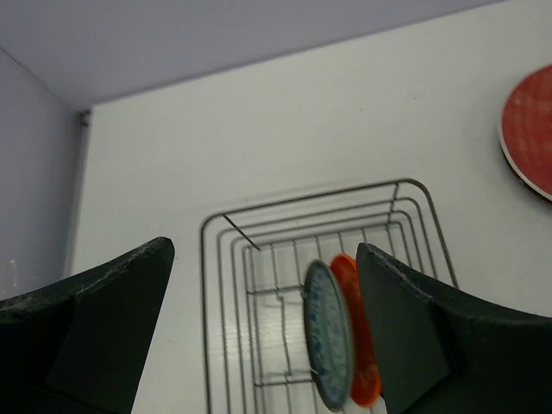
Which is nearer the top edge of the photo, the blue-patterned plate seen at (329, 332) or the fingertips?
The fingertips are closer to the top edge than the blue-patterned plate seen at (329, 332).

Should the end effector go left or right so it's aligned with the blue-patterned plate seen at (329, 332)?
From what I can see, right.

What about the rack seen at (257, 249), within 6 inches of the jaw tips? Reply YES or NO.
NO

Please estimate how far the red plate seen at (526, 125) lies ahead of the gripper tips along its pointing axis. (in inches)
10.5 inches ahead.

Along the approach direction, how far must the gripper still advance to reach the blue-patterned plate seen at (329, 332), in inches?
2.0 inches.

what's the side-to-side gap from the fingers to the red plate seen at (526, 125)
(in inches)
Roughly 12.4 inches right for the red plate seen at (526, 125).

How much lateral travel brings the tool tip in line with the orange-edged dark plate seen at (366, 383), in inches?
It comes to 3.4 inches right.

